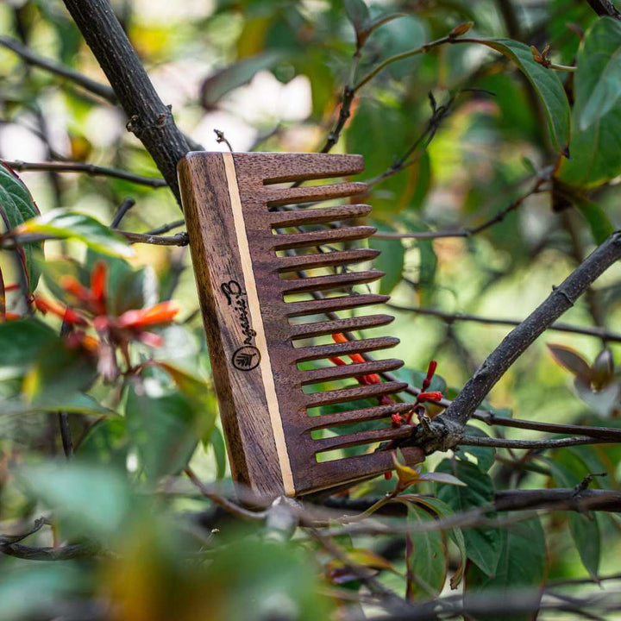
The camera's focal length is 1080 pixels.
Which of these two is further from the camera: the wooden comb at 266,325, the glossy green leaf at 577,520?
the glossy green leaf
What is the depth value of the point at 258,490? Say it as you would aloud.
three hundred two millimetres
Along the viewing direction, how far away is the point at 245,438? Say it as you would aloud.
three hundred five millimetres
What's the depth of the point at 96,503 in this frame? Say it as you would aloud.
two hundred twenty-four millimetres
